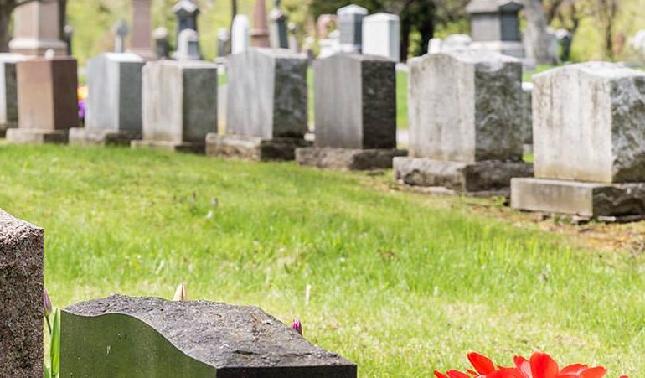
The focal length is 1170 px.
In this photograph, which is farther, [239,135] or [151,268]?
[239,135]

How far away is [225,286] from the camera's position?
576cm

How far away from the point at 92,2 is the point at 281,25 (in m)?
29.0

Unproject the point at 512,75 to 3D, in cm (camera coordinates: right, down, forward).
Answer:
(161, -96, 988)

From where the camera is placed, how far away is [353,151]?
1164cm

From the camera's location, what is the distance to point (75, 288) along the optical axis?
5.60 metres

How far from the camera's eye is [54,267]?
5.96 metres

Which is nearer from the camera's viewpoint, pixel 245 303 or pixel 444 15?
pixel 245 303

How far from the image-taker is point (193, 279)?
231 inches

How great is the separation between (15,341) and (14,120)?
15.2 m

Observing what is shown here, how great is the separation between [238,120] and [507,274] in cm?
758

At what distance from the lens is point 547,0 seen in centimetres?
4697

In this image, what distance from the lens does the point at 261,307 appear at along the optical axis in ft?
17.4

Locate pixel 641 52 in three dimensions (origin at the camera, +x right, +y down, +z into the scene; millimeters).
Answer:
(9207, -3944, 33688)

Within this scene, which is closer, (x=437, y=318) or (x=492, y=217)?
(x=437, y=318)

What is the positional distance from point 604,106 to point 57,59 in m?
8.52

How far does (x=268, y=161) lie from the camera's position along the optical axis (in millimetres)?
12602

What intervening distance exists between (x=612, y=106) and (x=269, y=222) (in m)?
2.67

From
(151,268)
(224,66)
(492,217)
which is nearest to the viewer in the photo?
(151,268)

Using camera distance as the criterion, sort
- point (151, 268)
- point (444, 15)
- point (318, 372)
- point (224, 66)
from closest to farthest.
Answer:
point (318, 372), point (151, 268), point (224, 66), point (444, 15)

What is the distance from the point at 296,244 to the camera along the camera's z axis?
6684 mm

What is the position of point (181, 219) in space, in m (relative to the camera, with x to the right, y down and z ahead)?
(-0.91, 0.20, 7.55)

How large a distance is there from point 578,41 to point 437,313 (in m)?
48.1
